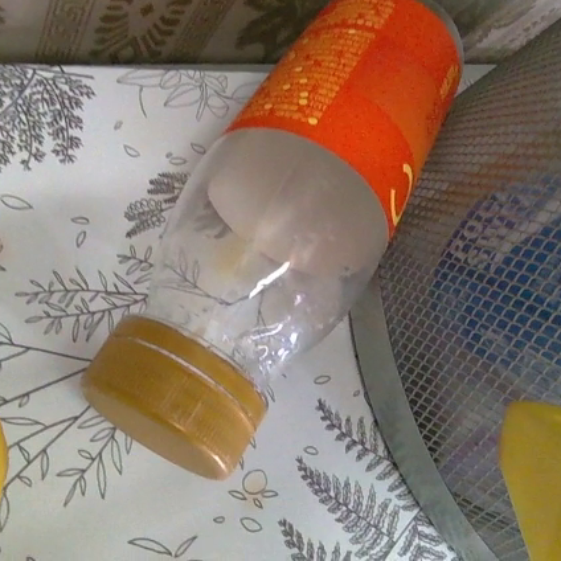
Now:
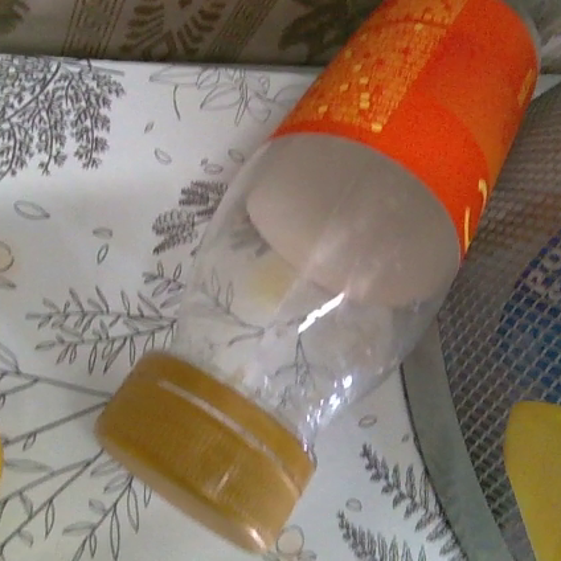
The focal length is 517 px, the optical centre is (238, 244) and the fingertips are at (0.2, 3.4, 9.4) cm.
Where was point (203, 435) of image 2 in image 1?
[171, 379]
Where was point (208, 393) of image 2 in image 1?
[175, 346]
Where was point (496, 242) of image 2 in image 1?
[426, 217]
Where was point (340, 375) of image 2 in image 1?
[287, 331]
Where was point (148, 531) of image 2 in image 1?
[130, 473]
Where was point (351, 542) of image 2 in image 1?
[308, 481]
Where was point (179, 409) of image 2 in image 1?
[151, 359]
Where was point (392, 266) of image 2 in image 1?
[328, 239]
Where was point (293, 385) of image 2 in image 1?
[247, 339]
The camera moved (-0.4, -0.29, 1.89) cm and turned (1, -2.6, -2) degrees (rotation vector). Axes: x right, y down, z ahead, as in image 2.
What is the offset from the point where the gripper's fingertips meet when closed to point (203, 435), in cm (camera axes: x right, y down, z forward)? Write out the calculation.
Same point in image 1: (171, 379)
Lens distortion: small
Corrected for the turn = (171, 379) rotated by (-1, 2.6, 2) degrees = (190, 386)
Disparity in y = 386 - 435 = -49 px
Pixels from centre = 386 - 244 = 142 px
Depth = (focal length · move down - pixels from centre · move ahead) / disparity = (517 · (-0.29) - 142 · 1.89) / (-49) = (-149.93 - 268.38) / (-49) = -418.31 / (-49) = 8.5 cm
Right of the camera = (x - centre x) · depth / focal length = (203 - 238) · 8.5 / 517 = -0.6 cm
Down from the camera = (y - centre y) · depth / focal length = (435 - 244) · 8.5 / 517 = 3.1 cm
From the fingertips = (right, down, depth) - fingertips = (-0.6, 3.1, 8.5) - (0.2, 3.4, 9.4) = (-0.8, -0.3, -0.9) cm
If I closed now, would that point be between the fingertips? yes
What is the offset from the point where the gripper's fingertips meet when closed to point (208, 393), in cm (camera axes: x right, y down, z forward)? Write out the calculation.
Same point in image 1: (175, 346)
Lens distortion: small
Corrected for the turn = (175, 346) rotated by (-1, 2.6, 2) degrees = (195, 353)
Disparity in y = 353 - 393 = -40 px
Pixels from centre = 353 - 244 = 109 px
Depth = (focal length · move down - pixels from centre · move ahead) / disparity = (517 · (-0.29) - 109 · 1.89) / (-40) = (-149.93 - 206.01) / (-40) = -355.94 / (-40) = 8.9 cm
Right of the camera = (x - centre x) · depth / focal length = (208 - 238) · 8.9 / 517 = -0.5 cm
Down from the camera = (y - centre y) · depth / focal length = (393 - 244) · 8.9 / 517 = 2.6 cm
From the fingertips = (right, down, depth) - fingertips = (-0.5, 2.6, 8.9) - (0.2, 3.4, 9.4) = (-0.7, -0.8, -0.5) cm
If I closed now, would that point be between the fingertips? yes
